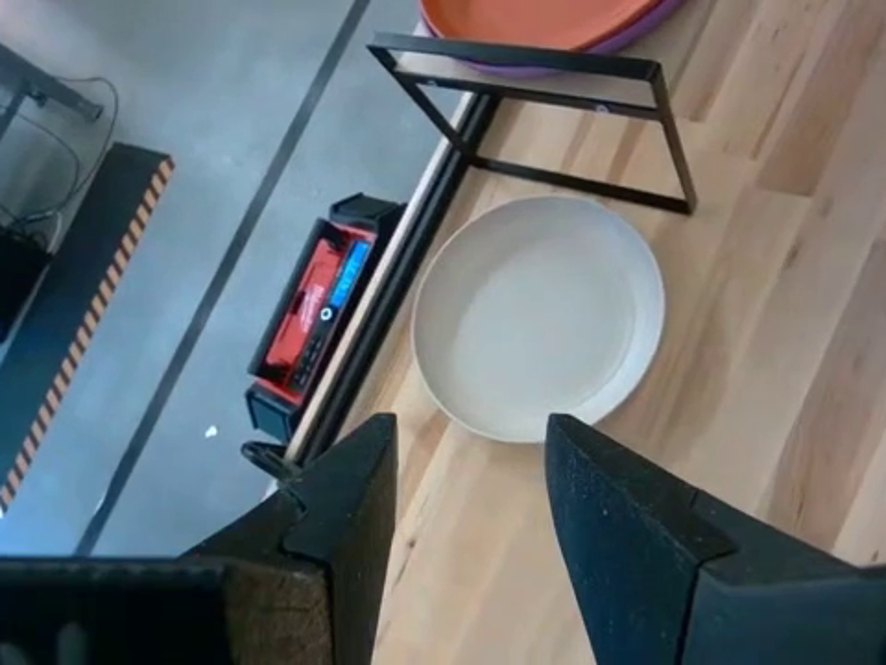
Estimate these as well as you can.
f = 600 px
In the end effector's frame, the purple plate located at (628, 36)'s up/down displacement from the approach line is 10 cm up.
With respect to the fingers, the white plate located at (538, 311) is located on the right.
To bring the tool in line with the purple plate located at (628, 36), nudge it right.
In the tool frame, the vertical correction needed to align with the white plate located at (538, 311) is 9 cm down.
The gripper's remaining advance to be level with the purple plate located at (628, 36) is 30 cm.
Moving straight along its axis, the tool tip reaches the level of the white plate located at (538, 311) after 37 cm.
